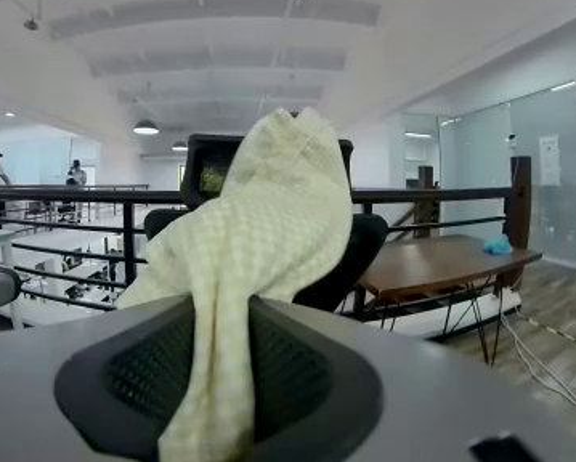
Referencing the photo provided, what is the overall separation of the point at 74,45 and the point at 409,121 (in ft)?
20.537

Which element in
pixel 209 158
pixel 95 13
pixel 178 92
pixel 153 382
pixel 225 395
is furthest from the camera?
pixel 178 92

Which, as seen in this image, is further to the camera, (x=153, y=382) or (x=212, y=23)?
(x=212, y=23)

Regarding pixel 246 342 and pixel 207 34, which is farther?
pixel 207 34

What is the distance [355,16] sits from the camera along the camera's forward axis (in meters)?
2.838

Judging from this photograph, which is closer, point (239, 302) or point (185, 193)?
point (239, 302)

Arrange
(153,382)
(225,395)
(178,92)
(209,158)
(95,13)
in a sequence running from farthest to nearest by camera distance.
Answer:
(178,92) → (95,13) → (209,158) → (225,395) → (153,382)

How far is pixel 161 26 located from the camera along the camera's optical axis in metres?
2.558

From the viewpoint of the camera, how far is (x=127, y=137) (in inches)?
194.91

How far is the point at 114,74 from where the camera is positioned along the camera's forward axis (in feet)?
11.897

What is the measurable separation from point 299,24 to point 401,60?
1.656 metres

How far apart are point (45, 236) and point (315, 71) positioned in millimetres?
5835

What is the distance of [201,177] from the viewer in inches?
17.23

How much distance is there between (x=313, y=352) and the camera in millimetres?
76

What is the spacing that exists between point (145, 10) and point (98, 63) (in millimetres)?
2021

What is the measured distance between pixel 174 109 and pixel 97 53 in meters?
2.485

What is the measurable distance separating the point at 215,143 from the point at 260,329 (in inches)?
14.31

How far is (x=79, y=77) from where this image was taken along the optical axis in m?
3.108

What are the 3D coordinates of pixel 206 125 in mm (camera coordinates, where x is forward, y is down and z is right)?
(6054, -2924, -2230)

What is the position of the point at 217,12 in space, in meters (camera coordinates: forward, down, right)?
(2.538, -3.184, -0.881)

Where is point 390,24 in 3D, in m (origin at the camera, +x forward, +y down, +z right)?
(2.688, -2.785, 1.652)

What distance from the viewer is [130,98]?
14.668 feet

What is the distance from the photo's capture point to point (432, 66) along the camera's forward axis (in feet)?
7.773
